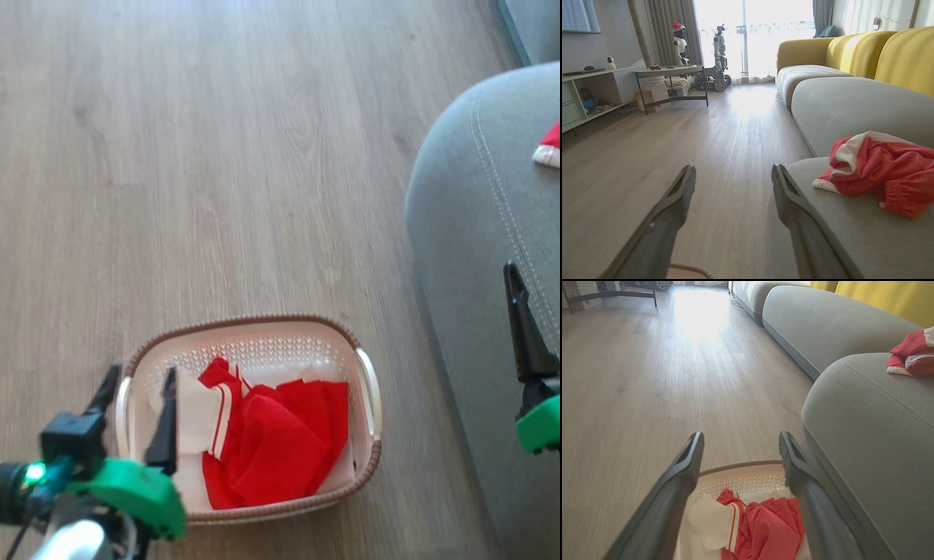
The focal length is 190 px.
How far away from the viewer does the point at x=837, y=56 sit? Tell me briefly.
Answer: Roughly 2.18 m.
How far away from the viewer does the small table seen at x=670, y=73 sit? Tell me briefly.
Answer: Roughly 1.95 m.
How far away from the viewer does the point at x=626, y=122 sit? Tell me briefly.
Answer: Roughly 1.95 m.
